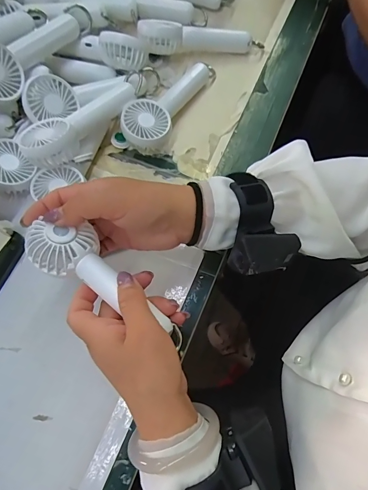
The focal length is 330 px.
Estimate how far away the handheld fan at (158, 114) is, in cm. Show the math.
Opposite edges: (203, 62), (136, 149)
Physical size ≈ 13.6 cm
Size in the image = √((203 − 136)² + (149 − 62)²) = 110 px
Depth = focal length × physical size ÷ size in the image = 330 × 13.6 ÷ 110 = 40.8 cm
